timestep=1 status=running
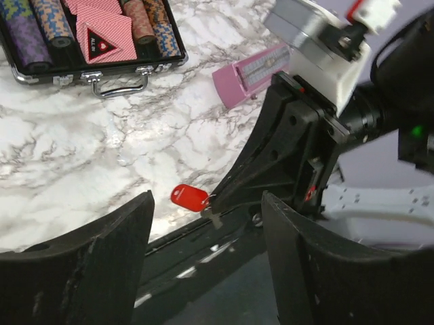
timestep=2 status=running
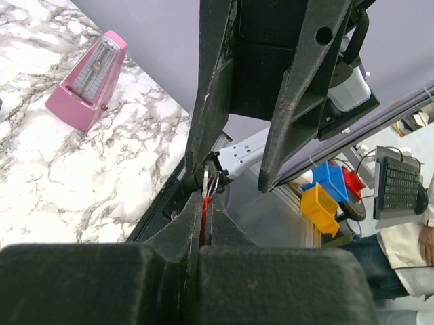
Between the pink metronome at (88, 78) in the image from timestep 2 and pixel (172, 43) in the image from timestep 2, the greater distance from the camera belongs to pixel (172, 43) in the image from timestep 2.
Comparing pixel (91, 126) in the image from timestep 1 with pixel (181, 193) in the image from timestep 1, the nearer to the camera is pixel (181, 193) in the image from timestep 1.
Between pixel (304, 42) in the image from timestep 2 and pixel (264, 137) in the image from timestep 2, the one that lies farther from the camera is pixel (264, 137) in the image from timestep 2.
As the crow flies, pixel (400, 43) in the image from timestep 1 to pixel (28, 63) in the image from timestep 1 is 0.452 m.
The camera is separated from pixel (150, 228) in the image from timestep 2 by 0.559 m.
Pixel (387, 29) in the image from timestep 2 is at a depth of 0.611 m.
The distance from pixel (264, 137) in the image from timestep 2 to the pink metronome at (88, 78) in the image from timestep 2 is 0.362 m.
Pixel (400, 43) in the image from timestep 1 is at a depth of 0.201 m.
